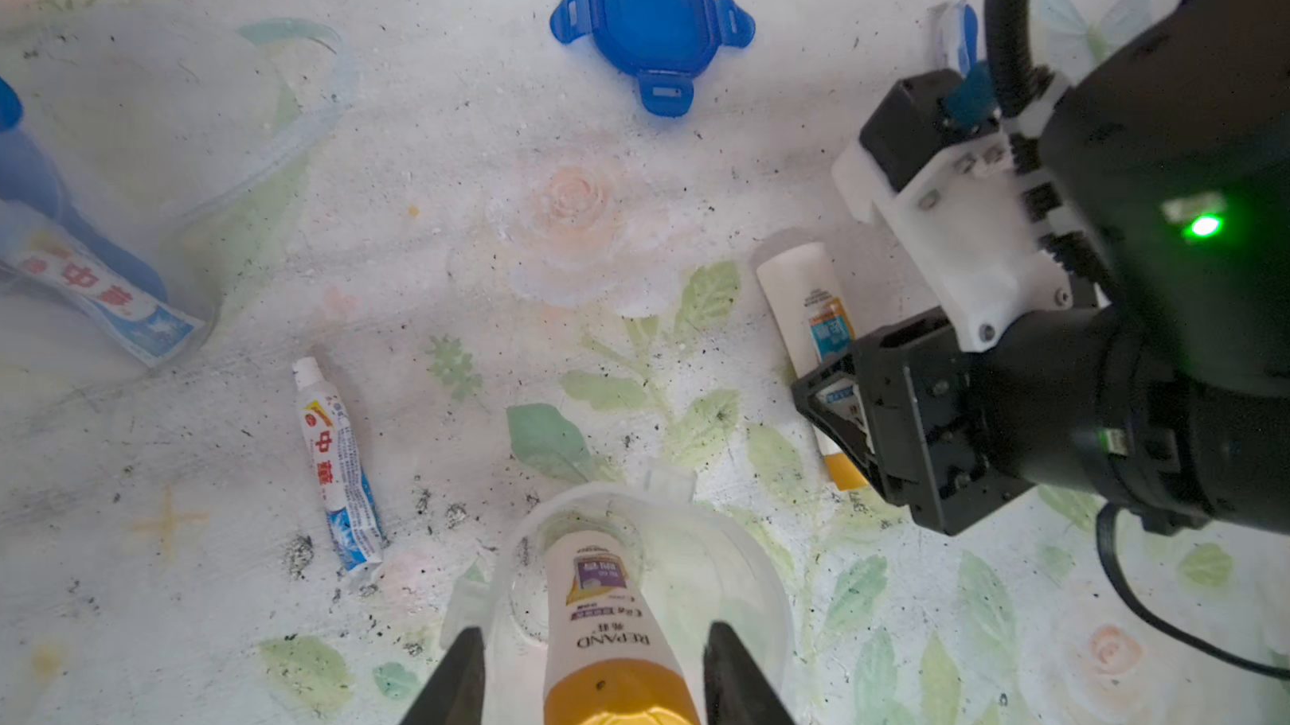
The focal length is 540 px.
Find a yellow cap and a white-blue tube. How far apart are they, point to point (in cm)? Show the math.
Yellow cap: pixel (618, 680), depth ≈ 14.0 cm
White-blue tube: pixel (337, 462), depth ≈ 24.0 cm
Gap in the image plane ≈ 12.7 cm
Depth gap = 24.0 - 14.0 = 10.0 cm
Total distance = sqrt(gap in the image plane^2 + depth gap^2) = sqrt(12.7^2 + 10.0^2) = 16.2 cm
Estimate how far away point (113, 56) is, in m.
0.291
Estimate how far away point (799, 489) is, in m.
0.284
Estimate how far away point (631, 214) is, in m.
0.309
